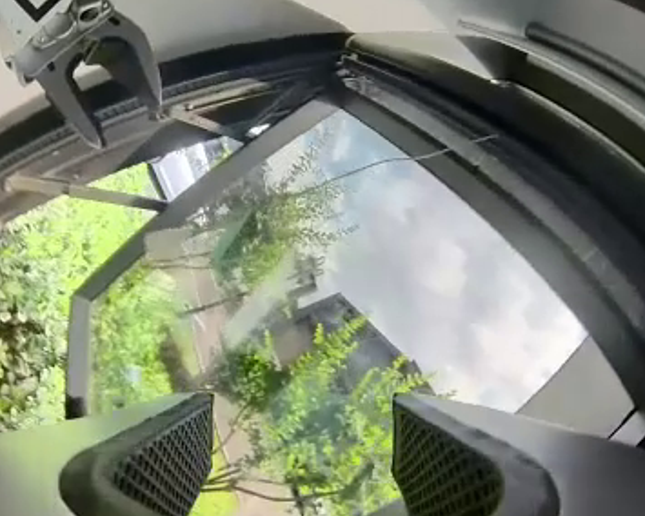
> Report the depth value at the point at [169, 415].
About 8.0 centimetres.
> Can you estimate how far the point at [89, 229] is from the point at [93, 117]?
About 87.3 centimetres.
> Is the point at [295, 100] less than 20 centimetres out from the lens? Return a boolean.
False
